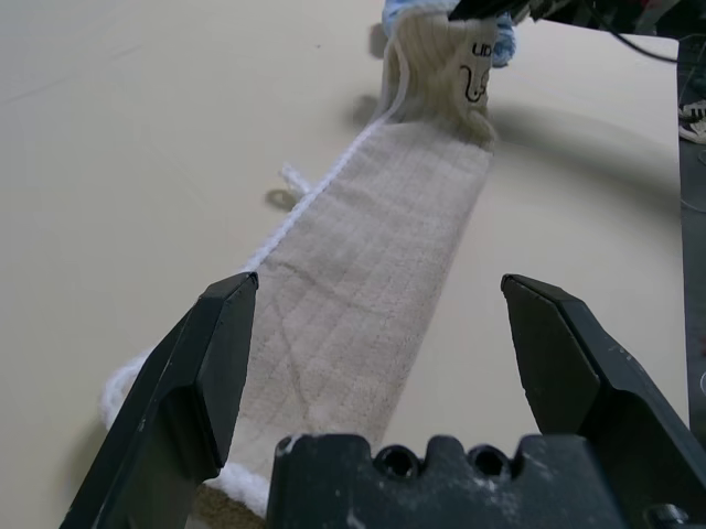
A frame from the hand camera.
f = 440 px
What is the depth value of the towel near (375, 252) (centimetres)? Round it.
28 centimetres

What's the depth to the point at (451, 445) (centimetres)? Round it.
6 centimetres

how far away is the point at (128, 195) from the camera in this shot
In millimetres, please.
316 millimetres

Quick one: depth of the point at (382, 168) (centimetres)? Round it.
34 centimetres

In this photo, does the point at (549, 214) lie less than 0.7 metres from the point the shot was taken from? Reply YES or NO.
YES

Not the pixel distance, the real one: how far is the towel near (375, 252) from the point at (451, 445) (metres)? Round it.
0.22 metres

